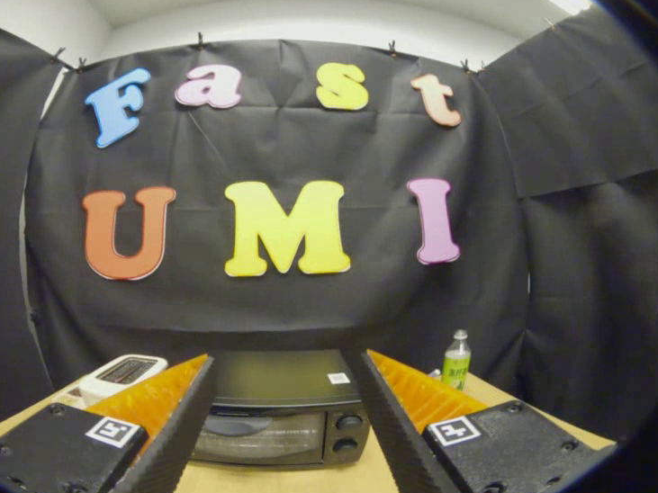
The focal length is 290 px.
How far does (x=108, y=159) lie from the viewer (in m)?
0.682

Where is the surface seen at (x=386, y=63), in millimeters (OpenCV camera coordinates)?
(263, -838, 949)

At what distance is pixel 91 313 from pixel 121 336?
122 millimetres

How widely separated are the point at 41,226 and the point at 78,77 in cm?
71.4

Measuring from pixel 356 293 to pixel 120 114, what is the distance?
987mm

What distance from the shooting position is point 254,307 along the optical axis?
2.328 ft

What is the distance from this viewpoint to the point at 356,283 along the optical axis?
0.773 meters

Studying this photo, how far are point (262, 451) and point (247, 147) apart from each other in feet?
2.736

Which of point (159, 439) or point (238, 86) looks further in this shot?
point (238, 86)

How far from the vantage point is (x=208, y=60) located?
788 mm

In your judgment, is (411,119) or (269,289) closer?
(269,289)

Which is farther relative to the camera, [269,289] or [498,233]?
[498,233]

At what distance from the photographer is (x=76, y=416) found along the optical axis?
49mm

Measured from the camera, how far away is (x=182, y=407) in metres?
0.082

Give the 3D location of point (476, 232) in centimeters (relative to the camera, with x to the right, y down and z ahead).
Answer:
(49.2, -5.4, 88.9)

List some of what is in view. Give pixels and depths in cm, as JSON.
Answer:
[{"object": "door handle", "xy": [238, 426], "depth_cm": 28.4}]

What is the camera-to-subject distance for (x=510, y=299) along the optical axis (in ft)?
2.826

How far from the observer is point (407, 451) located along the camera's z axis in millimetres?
68
